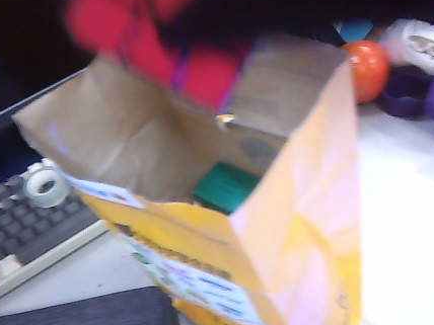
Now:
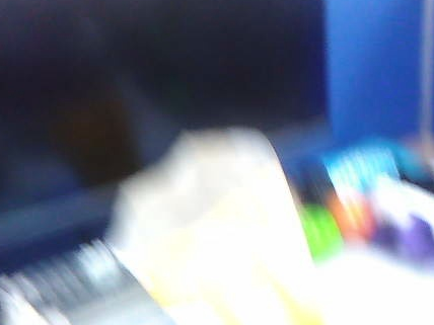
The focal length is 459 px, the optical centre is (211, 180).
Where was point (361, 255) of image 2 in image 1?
[378, 128]
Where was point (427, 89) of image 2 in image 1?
out of view
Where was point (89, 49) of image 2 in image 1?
out of view
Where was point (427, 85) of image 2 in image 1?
out of view
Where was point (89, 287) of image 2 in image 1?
[39, 217]
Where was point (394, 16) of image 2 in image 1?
out of view
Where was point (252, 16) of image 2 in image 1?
out of view
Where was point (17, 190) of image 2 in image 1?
out of view
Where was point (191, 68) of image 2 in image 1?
out of view
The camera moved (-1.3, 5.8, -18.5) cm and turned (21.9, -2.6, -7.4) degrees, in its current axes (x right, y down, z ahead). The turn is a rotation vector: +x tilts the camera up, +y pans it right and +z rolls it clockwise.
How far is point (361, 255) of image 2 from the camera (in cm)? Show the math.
In image 1: (378, 128)
Lens distortion: small
Corrected for the turn = (378, 128) rotated by (-21.9, 2.6, 7.4) degrees = (403, 332)
Disparity in y = 332 - 255 = 77 px
Pixels from centre = 332 - 180 = 152 px
Depth = (focal length * move down - pixels from centre * move ahead) / disparity = (459 * 5.8 - 152 * (-18.5)) / 77 = (2662.2 - (-2812)) / 77 = 5474.2 / 77 = 71.1 cm
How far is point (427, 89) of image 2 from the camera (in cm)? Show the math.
In image 1: out of view, so can't triangulate
Estimated depth ≈ 102.2 cm
